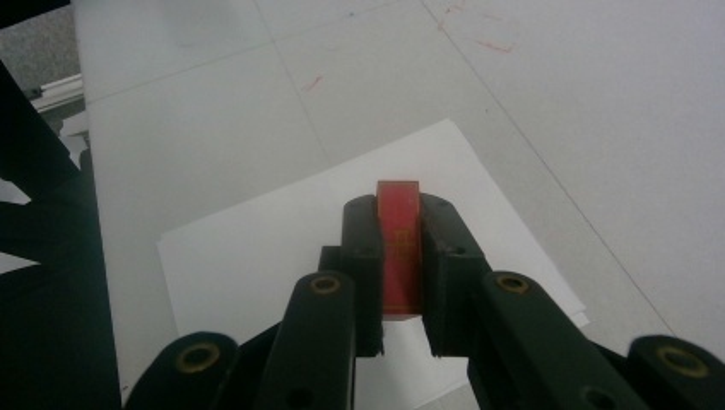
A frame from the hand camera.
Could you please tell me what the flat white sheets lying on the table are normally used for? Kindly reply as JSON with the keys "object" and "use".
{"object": "paper", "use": "writing, drawing or printing on"}
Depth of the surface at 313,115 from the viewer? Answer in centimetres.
Approx. 19 centimetres
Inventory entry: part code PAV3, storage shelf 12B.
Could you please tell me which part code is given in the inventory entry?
The part code in the entry is PAV3.
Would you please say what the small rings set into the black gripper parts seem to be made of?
Brass-coloured metal
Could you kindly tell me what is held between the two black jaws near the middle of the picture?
It is a red, block-shaped object.
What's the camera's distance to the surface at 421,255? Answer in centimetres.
Approx. 9 centimetres
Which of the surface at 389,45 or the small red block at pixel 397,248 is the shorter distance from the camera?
The small red block at pixel 397,248
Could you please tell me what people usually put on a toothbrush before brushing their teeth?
Toothpaste
